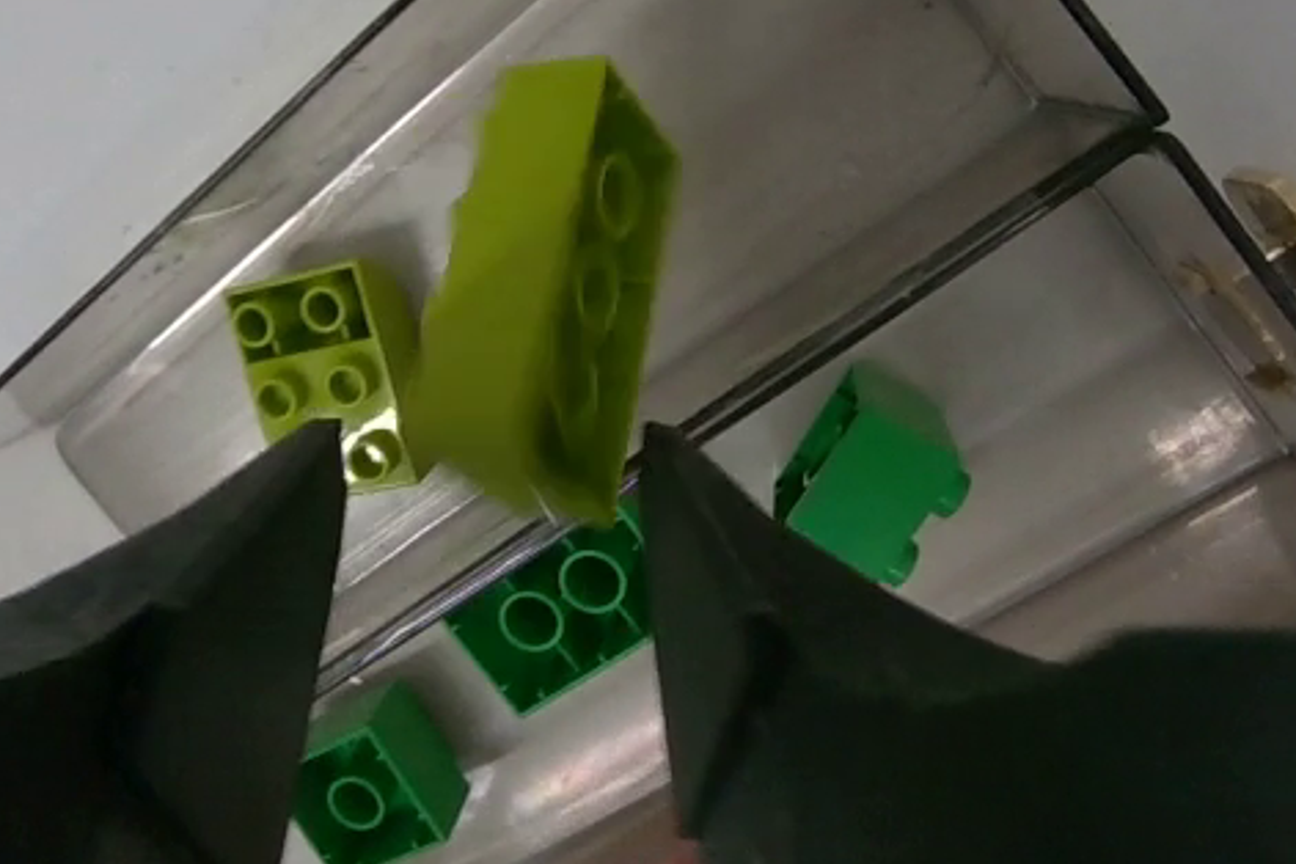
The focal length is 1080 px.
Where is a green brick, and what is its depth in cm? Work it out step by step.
Location: (381, 780)
Opposite edges: (334, 708), (407, 853)
Apparent size = sqrt((407 - 334)**2 + (853 - 708)**2) = 162 px
Physical size ~ 3.5 cm
Distance = focal length * physical size / apparent size = 1080 * 3.5 / 162 = 23.3 cm
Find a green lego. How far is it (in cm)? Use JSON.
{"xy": [876, 469], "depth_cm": 18.3}
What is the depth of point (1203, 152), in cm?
19.1
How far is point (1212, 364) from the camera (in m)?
0.198
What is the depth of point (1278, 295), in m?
0.147
